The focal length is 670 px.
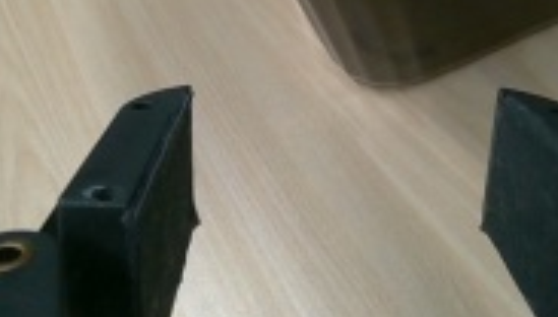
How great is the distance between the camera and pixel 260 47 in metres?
0.277

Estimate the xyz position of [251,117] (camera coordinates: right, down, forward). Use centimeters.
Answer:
(-1.1, -1.6, 25.7)

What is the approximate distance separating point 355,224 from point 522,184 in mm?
127

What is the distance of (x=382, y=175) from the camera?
225 millimetres

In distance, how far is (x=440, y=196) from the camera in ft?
0.703

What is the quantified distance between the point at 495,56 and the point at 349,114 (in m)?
0.056

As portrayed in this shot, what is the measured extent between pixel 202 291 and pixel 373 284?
0.057 metres

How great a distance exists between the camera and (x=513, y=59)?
0.764 ft

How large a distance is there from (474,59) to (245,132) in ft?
0.290

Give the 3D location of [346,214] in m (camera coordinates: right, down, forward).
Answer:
(0.022, 0.018, 0.222)

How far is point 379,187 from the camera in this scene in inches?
8.78

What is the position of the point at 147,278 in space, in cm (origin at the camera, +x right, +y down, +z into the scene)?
(-1.5, 1.4, 7.8)

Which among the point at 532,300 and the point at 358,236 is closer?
the point at 532,300

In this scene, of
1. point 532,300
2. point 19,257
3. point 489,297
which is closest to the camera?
point 19,257

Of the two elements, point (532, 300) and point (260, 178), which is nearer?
point (532, 300)

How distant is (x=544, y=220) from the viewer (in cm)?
8.8

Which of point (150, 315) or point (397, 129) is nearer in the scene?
point (150, 315)

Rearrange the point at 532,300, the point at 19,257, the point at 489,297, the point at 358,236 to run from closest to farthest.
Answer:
the point at 19,257 < the point at 532,300 < the point at 489,297 < the point at 358,236

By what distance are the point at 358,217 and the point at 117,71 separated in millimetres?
138

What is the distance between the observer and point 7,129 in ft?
0.984

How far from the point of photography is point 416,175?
0.221 m

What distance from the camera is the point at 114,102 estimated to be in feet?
0.943

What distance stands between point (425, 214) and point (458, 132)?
0.032m
